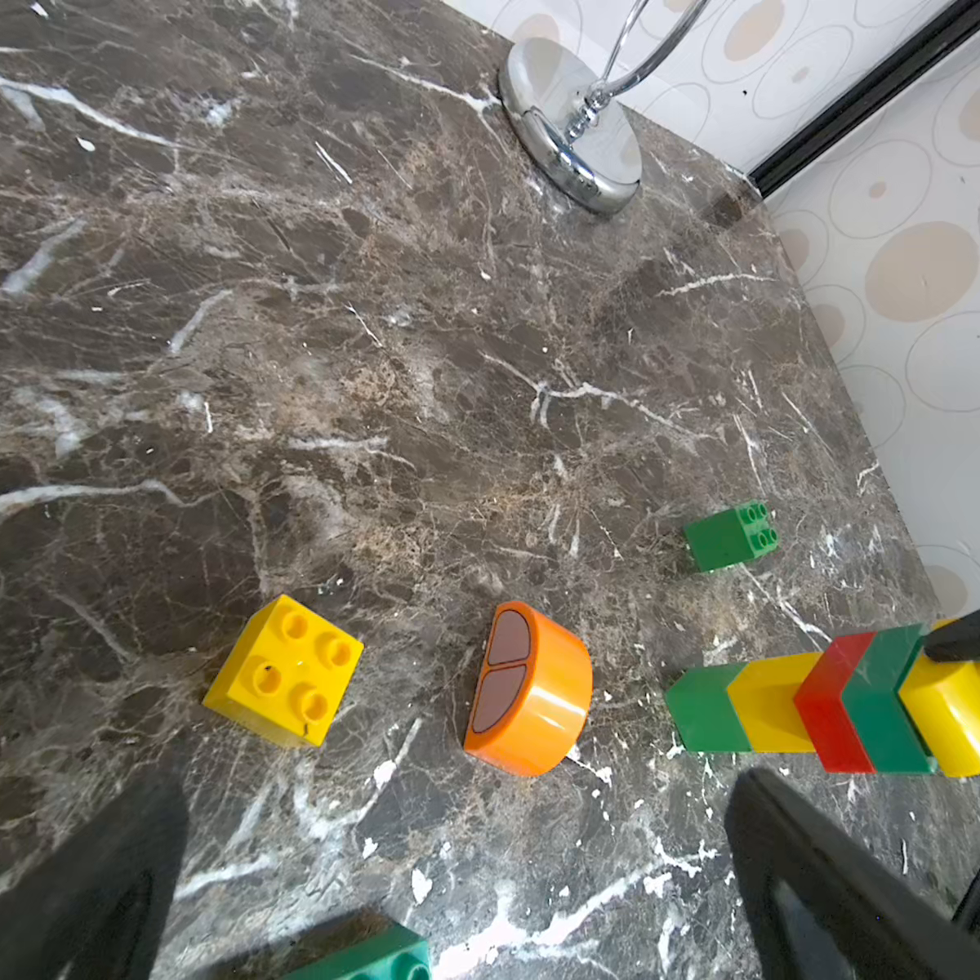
Q: I'd like the distance from the camera to the yellow brick at pixel (762, 692).
A: About 26.2 centimetres.
Q: sideways offset the small green brick at pixel (734, 536) vs gripper
A: 17.6 centimetres right.
Q: Lateral shift needed to align the end effector with the green oblong brick at pixel (893, 743)?
A: 17.0 centimetres right.
Q: Along the line the hand is pointing, how far ahead of the fingertips does the green oblong brick at pixel (893, 743) lie?
A: About 8.5 centimetres.
Q: Is the target, the yellow brick at pixel (762, 692), left or right of where the fingers are?
A: Right.
